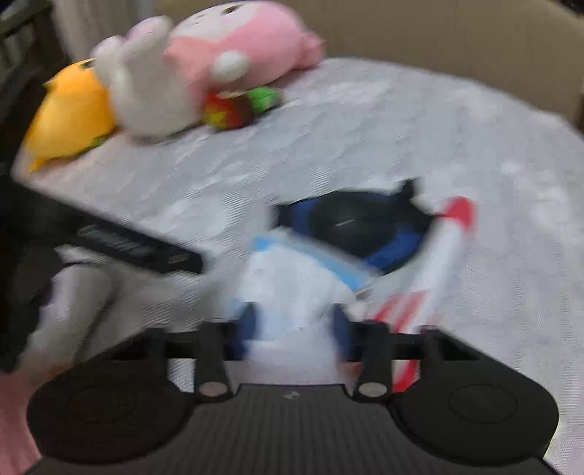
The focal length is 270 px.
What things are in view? Toys, bedding, a black gripper and a few small items
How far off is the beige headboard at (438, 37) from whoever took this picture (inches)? 17.0
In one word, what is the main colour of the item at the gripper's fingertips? White
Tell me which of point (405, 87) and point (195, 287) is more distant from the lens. point (405, 87)
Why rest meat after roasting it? Resting helps the meat keep its juices when it is cut.
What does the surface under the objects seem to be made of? Quilted fabric
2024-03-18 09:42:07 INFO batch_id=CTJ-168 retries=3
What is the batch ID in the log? The batch ID in the log is CTJ-168.
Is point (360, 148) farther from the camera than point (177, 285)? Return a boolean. true
